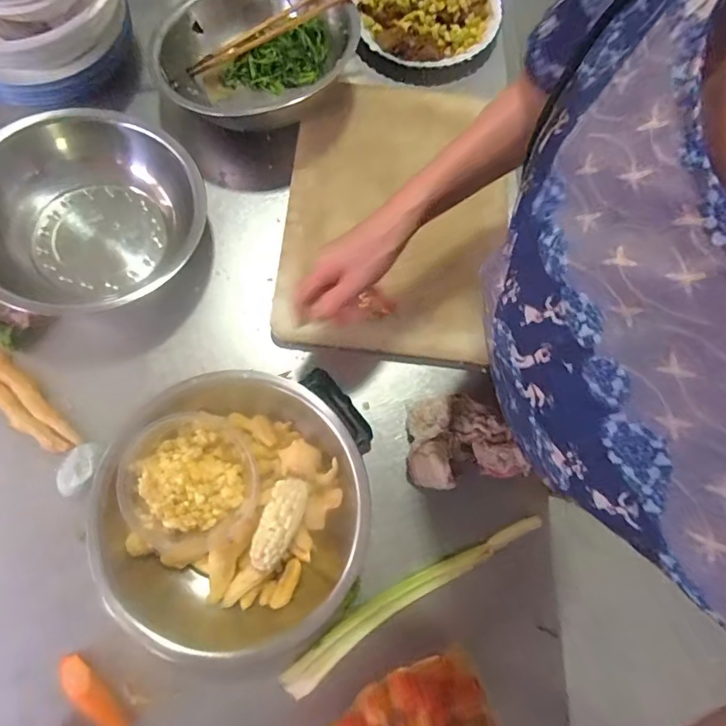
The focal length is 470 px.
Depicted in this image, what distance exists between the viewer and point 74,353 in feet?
1.885

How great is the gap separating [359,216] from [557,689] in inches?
23.30

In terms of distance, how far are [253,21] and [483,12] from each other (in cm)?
34.8

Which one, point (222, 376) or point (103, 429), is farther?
point (103, 429)

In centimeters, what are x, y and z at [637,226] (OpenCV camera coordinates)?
(12.2, -6.2, 21.4)

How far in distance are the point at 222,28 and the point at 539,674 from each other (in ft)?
3.005

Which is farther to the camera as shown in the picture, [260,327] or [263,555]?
[260,327]

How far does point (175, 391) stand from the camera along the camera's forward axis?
0.503 m

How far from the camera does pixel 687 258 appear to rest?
203mm

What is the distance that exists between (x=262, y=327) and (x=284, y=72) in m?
0.379

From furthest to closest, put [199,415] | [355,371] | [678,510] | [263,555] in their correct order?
[355,371], [199,415], [263,555], [678,510]

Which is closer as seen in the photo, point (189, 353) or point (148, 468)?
point (148, 468)

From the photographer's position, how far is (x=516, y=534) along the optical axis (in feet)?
1.849

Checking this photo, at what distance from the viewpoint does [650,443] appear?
0.222 m

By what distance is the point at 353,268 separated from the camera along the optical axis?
43.5cm

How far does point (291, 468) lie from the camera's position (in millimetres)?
534

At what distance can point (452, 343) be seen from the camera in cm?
60.9

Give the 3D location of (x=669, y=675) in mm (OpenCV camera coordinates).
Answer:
(305, 312, 505)

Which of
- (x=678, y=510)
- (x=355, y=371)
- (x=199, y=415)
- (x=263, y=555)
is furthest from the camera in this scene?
(x=355, y=371)

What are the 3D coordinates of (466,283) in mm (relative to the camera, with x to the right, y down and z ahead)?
(132, -104, 611)

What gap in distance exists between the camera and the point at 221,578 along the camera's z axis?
1.639ft

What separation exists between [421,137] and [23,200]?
0.522 m

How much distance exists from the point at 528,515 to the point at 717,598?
0.379m
